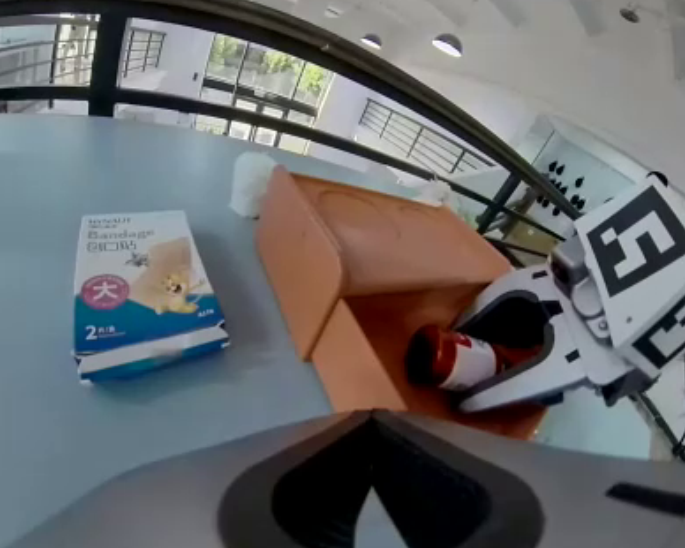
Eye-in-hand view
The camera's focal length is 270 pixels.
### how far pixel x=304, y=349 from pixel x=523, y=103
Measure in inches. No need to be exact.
approximately 198 inches

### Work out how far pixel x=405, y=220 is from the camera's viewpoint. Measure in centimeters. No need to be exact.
approximately 26 centimeters

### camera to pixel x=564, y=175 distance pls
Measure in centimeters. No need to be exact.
approximately 390 centimeters

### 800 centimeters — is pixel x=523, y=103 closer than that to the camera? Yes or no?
yes

